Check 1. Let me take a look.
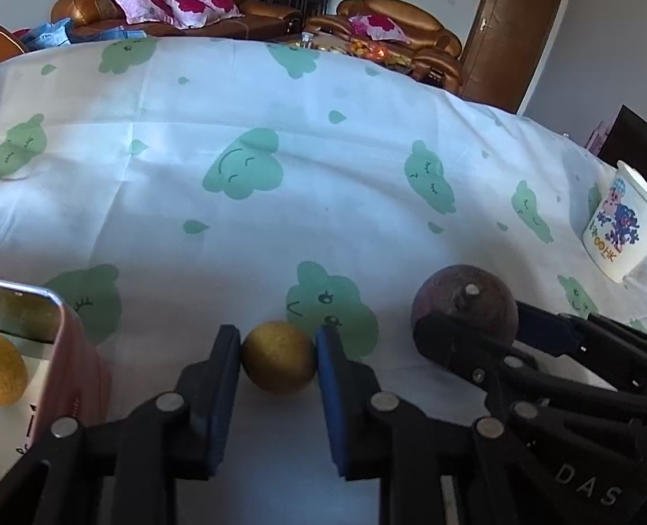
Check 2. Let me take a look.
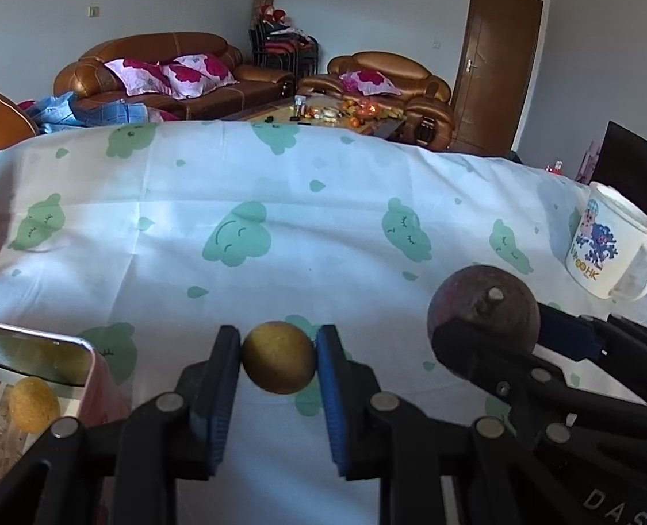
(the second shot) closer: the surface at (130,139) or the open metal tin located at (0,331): The open metal tin located at (0,331)
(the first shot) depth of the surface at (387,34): 107 inches
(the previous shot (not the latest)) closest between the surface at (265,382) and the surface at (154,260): The surface at (265,382)
